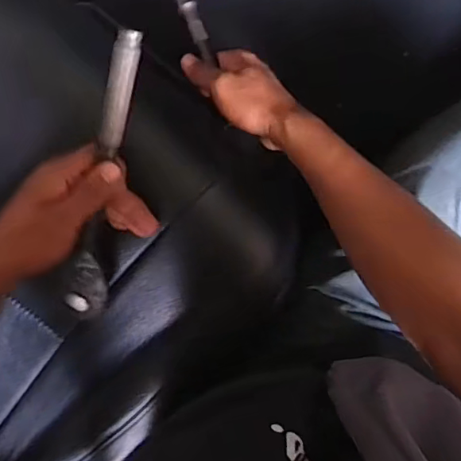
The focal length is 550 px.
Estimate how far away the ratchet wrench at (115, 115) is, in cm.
43.7
